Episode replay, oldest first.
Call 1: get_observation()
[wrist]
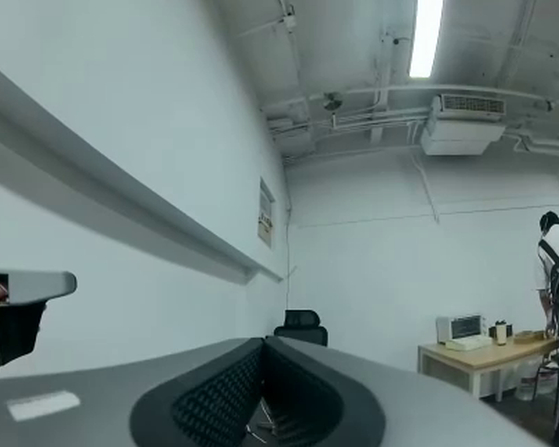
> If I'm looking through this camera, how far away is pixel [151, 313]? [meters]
about 0.69 metres
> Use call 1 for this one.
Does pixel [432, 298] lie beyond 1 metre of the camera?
yes
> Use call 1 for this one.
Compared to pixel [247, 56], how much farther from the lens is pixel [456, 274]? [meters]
about 0.26 metres
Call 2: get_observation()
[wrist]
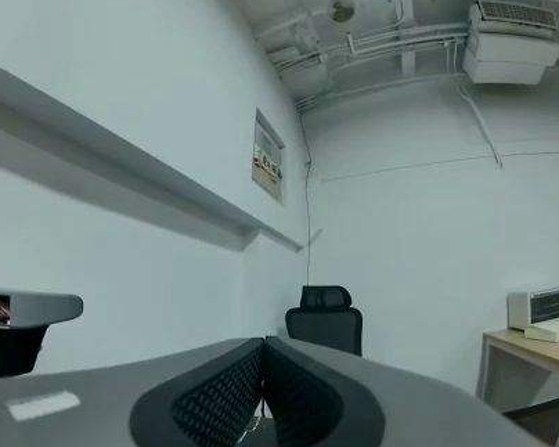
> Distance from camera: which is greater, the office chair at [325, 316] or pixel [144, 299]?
the office chair at [325, 316]
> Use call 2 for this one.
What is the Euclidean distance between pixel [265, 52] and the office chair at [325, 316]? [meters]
about 2.14 metres
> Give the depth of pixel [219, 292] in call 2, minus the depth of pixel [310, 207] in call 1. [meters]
-1.55 metres
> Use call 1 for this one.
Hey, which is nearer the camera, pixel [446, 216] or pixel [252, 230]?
pixel [252, 230]
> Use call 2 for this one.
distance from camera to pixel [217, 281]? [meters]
about 0.95 metres
